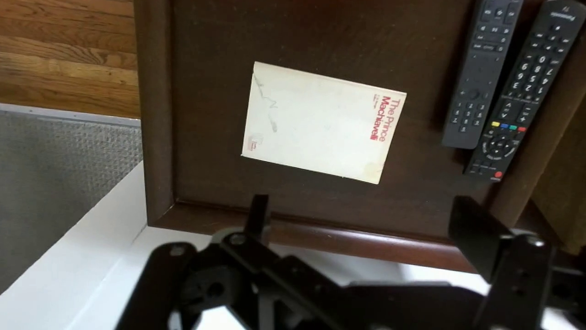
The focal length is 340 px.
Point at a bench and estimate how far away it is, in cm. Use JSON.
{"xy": [206, 115], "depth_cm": 43.6}
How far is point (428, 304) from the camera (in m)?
0.088
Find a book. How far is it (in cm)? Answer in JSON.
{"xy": [323, 123], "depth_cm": 43.2}
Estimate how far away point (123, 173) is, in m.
1.299
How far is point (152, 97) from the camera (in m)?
0.411
